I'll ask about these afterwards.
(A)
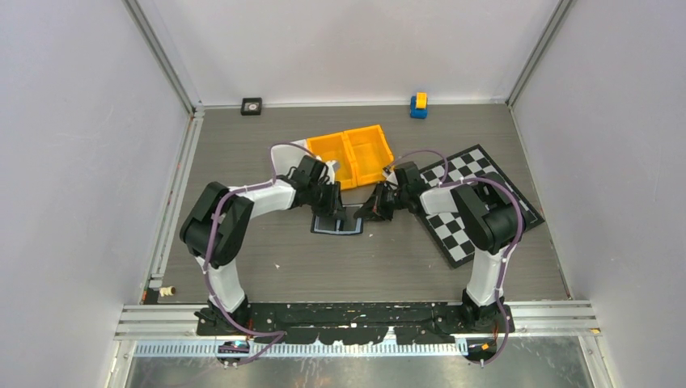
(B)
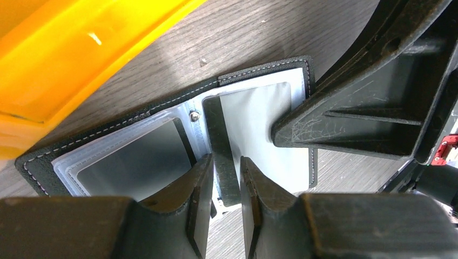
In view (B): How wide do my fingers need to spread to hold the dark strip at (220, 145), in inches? approx. 0.5 in
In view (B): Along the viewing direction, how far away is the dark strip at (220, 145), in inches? approx. 5.9 in
